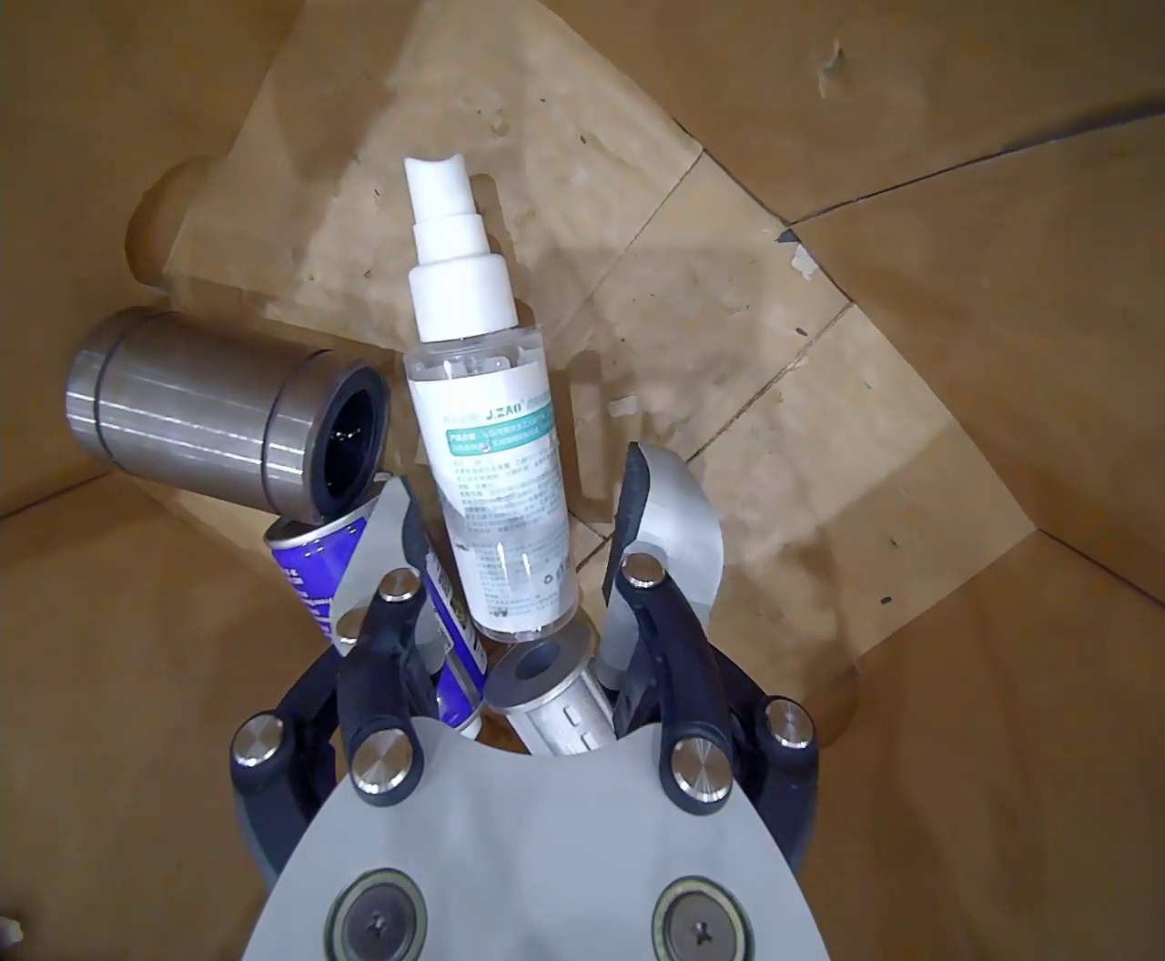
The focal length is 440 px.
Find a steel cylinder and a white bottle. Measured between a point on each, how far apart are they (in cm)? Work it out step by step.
Steel cylinder: at (248, 419), depth: about 11.3 cm
White bottle: at (479, 385), depth: about 10.9 cm
Offset across the image: about 5.9 cm
Depth offset = 11.3 - 10.9 = 0.4 cm
Straight-line distance = sqrt(offset across the image^2 + depth offset^2) = sqrt(5.9^2 + 0.4^2) = 5.9 cm
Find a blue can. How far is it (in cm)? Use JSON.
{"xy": [313, 559], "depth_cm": 12.5}
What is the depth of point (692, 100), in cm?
9.7
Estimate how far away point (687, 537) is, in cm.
9.0
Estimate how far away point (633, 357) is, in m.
0.14
